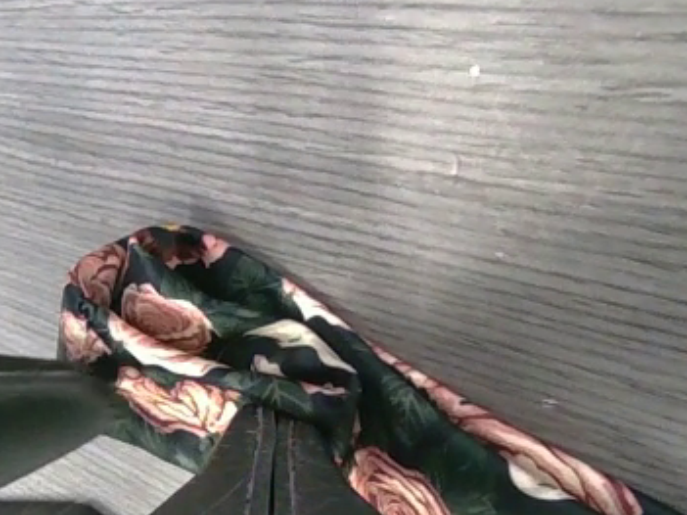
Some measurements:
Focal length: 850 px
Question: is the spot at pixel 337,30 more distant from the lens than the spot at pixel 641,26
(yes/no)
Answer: Yes

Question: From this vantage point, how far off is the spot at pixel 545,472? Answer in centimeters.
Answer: 12.6 cm

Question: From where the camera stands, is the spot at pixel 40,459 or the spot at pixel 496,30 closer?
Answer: The spot at pixel 496,30

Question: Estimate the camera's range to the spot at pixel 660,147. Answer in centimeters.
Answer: 10.6 cm

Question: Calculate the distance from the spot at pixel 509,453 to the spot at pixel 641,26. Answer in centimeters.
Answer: 6.3 cm

